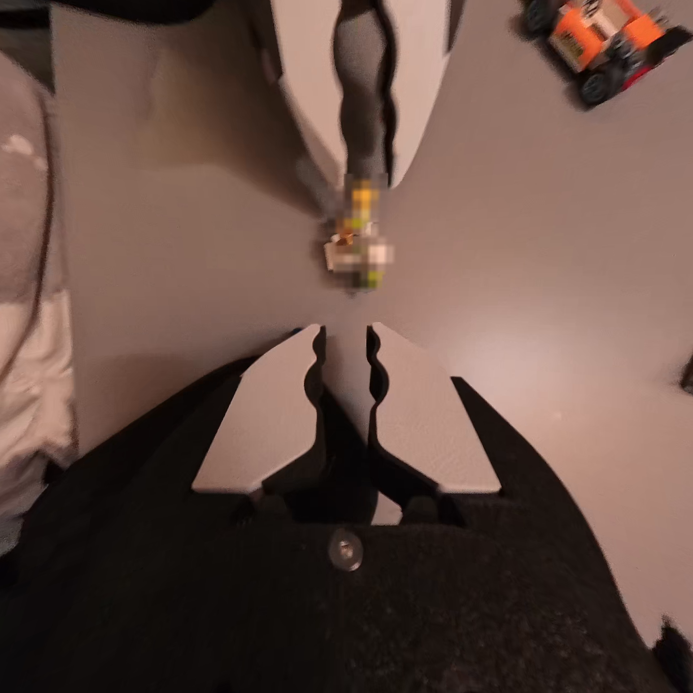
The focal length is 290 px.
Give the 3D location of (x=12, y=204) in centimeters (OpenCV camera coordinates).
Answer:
(-19.6, -8.3, 17.1)

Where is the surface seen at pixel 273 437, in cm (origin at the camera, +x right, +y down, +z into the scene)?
(-1.9, 2.3, 7.4)

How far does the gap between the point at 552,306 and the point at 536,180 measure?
0.086 meters

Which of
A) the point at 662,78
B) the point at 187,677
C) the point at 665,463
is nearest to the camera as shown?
the point at 187,677

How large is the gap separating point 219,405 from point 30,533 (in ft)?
0.522

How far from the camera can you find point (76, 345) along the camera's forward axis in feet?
0.577

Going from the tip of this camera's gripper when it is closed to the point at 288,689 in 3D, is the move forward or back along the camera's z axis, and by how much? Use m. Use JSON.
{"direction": "back", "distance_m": 0.108}

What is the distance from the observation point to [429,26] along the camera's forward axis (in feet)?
0.392

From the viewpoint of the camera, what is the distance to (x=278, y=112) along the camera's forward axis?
0.195 m

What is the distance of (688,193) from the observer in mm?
194

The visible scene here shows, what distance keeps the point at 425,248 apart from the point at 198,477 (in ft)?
0.573

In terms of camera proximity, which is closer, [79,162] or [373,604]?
[373,604]

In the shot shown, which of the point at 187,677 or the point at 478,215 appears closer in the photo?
the point at 187,677

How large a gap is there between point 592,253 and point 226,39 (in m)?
0.285

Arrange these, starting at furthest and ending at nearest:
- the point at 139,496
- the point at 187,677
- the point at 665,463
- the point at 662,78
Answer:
the point at 662,78
the point at 665,463
the point at 139,496
the point at 187,677

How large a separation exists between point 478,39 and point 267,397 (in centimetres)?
28.2

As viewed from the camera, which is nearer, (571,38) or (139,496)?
(139,496)

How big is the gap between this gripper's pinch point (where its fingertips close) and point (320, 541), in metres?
0.103

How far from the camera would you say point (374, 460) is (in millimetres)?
75

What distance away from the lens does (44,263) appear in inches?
7.31

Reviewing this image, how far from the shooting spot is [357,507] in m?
0.155

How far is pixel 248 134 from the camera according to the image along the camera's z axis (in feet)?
0.632

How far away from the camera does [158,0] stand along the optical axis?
0.622ft

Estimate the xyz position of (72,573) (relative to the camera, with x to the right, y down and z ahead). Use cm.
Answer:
(-13.7, 11.3, 14.5)

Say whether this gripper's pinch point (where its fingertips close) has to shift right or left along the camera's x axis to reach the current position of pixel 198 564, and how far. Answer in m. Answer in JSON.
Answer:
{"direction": "left", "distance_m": 0.024}

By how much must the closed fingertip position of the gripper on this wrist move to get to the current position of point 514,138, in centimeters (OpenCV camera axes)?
(11.3, -13.2, 5.2)

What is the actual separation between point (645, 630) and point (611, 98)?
1.102 ft
